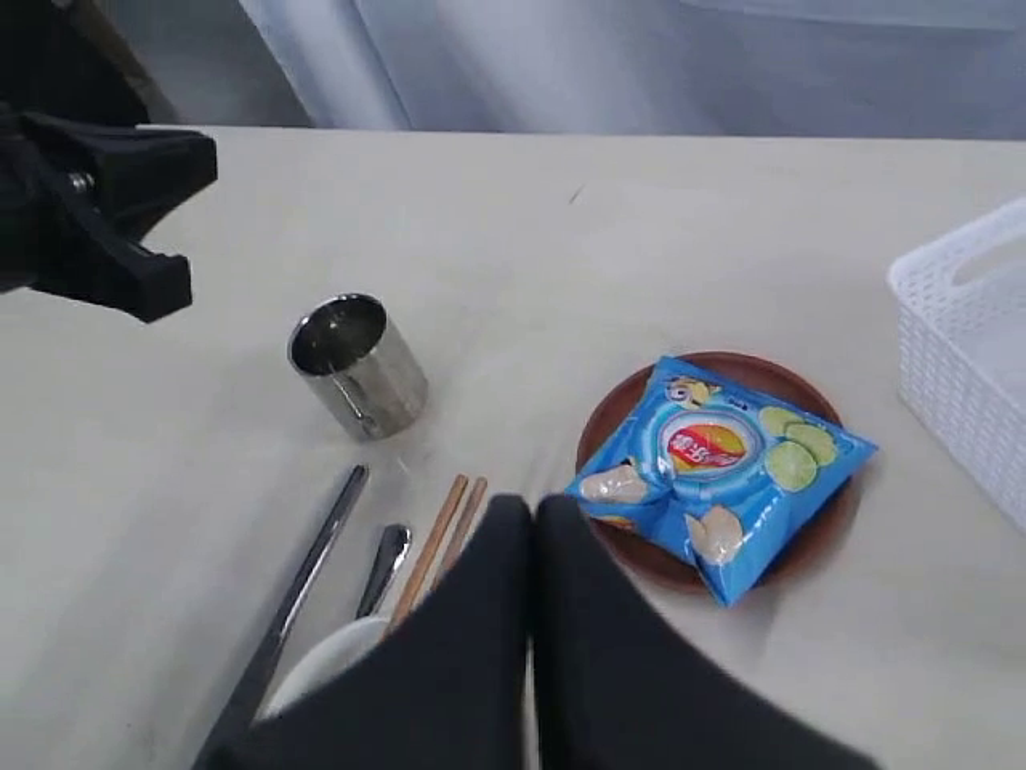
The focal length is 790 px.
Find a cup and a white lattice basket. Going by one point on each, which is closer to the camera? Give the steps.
Cup: at (350, 353), depth ≈ 53.6 cm
White lattice basket: at (964, 324), depth ≈ 45.8 cm
Depths: 45.8 < 53.6
Answer: white lattice basket
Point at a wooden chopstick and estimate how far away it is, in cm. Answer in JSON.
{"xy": [440, 520], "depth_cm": 49.1}
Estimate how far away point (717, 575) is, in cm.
37.2
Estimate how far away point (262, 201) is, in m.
0.760
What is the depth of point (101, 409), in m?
0.642
